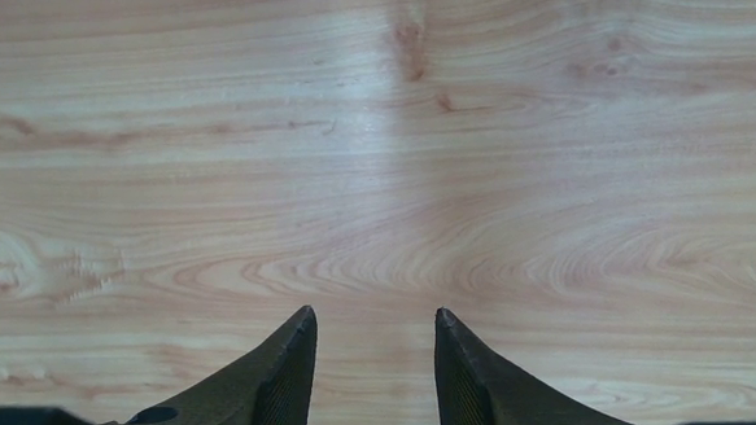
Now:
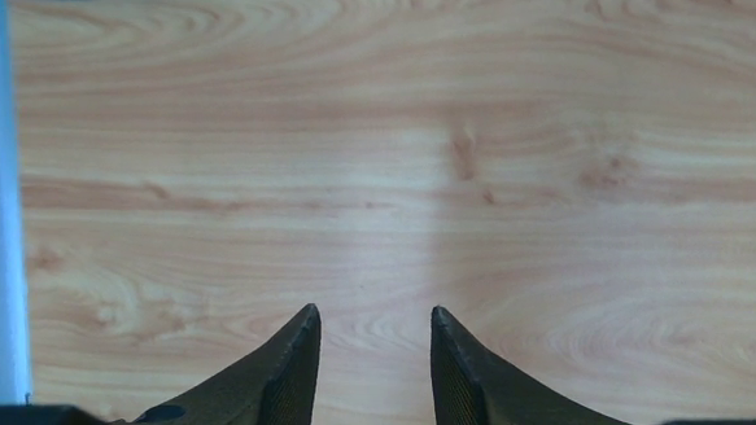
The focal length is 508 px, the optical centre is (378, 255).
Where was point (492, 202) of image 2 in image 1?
[450, 110]
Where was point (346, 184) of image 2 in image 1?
[259, 98]
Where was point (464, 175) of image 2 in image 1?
[412, 75]
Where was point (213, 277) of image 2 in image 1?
[118, 227]
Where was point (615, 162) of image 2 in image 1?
[614, 43]
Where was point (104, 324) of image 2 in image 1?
[6, 287]
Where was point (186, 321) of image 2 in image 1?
[100, 278]
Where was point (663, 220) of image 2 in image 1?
[672, 119]
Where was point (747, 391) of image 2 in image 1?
[750, 311]
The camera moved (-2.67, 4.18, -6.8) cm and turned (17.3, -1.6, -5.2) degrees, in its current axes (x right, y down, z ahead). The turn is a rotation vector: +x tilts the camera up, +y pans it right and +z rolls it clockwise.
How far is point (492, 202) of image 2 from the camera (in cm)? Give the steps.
Same point in image 1: (450, 110)
Lens distortion: small
Corrected for the turn = (450, 110) rotated by (-17.3, 1.6, 5.2) degrees = (467, 274)
Disparity in y = 274 - 202 = 72 px
Pixels from centre = 274 - 255 = 19 px
Depth = (focal length · move down - pixels from centre · move ahead) / disparity = (508 · 4.18 - 19 · (-6.8)) / 72 = (2123.44 - (-129.2)) / 72 = 2252.64 / 72 = 31.3 cm
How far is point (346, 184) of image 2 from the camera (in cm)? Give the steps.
Same point in image 1: (259, 98)
Lens distortion: small
Corrected for the turn = (259, 98) rotated by (-17.3, 1.6, 5.2) degrees = (286, 248)
Disparity in y = 248 - 184 = 64 px
Pixels from centre = 248 - 255 = -7 px
Depth = (focal length · move down - pixels from centre · move ahead) / disparity = (508 · 4.18 - (-7) · (-6.8)) / 64 = (2123.44 - 47.6) / 64 = 2075.84 / 64 = 32.4 cm
